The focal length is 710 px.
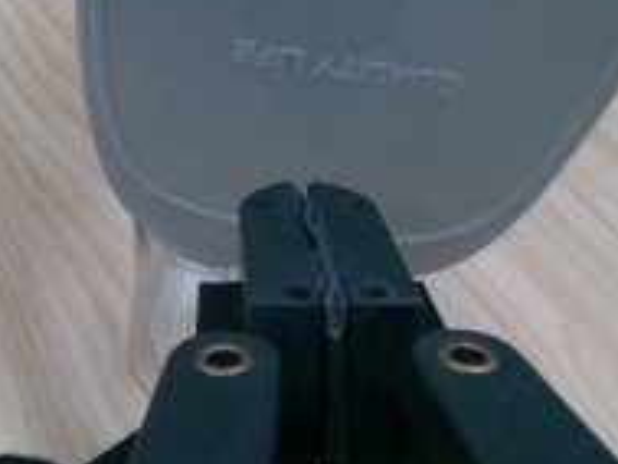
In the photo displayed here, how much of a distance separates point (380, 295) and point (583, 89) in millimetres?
43

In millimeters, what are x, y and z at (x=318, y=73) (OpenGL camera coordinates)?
(2, 27, -121)

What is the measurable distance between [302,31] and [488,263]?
182 mm

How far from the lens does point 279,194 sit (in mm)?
111

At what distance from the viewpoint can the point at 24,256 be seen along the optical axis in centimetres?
24.1

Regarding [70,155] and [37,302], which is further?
[70,155]

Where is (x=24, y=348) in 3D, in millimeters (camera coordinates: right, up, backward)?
(-89, -36, -218)

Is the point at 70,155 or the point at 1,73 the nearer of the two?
the point at 70,155

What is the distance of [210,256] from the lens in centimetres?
13.5

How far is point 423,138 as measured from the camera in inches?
4.93

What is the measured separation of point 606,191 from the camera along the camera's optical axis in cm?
32.0

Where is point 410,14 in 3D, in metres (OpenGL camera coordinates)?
(0.016, 0.035, -0.114)

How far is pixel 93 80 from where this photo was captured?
9.8cm

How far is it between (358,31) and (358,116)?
1.5cm

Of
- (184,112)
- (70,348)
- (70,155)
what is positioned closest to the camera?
(184,112)

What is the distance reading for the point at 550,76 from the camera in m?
0.099

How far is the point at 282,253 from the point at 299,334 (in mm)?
13

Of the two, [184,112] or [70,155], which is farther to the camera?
[70,155]

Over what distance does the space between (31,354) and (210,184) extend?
128 mm

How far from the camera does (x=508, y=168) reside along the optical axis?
121 millimetres

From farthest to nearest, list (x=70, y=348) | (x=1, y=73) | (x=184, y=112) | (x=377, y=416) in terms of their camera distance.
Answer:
(x=1, y=73) > (x=70, y=348) > (x=184, y=112) > (x=377, y=416)

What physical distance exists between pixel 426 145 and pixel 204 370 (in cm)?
6.6

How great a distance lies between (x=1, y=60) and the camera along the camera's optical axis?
0.309 meters
